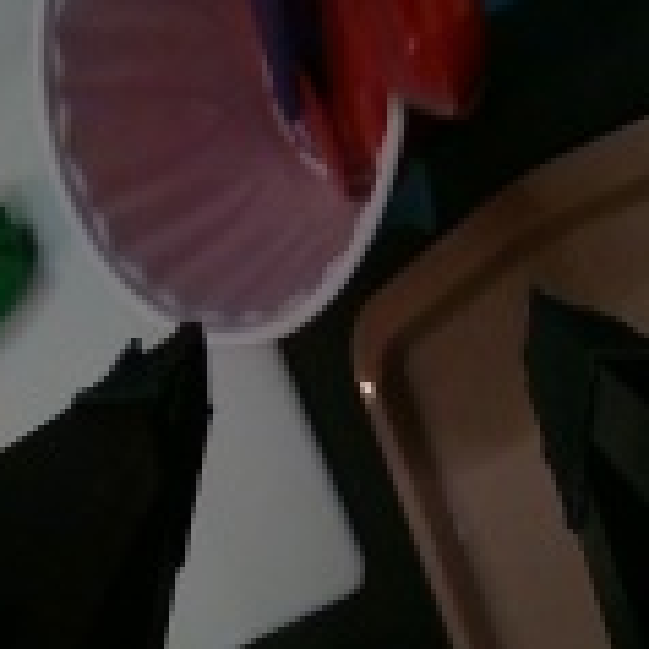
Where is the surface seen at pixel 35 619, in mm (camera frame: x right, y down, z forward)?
(-26, 20, 77)

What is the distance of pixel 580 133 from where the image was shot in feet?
0.892

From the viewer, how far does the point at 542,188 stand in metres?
0.270

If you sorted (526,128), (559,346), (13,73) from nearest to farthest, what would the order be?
(559,346) → (526,128) → (13,73)

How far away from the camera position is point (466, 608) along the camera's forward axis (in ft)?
1.025

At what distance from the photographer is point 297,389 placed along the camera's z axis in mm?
328

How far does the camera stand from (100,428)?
4.16 inches

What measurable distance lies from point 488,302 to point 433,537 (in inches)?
2.62

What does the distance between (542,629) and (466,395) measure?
0.068m

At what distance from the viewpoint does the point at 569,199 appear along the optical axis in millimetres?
266

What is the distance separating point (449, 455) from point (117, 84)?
0.152 metres

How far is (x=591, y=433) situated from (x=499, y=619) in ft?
0.671

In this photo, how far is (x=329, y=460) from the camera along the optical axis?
0.327 metres

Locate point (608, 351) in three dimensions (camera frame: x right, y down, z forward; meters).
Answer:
(0.038, 0.003, 0.117)

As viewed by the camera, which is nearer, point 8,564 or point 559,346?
point 8,564

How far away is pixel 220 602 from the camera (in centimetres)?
35.6

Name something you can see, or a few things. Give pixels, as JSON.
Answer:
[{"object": "red cup", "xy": [411, 13]}]

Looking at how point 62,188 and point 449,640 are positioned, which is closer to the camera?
point 62,188
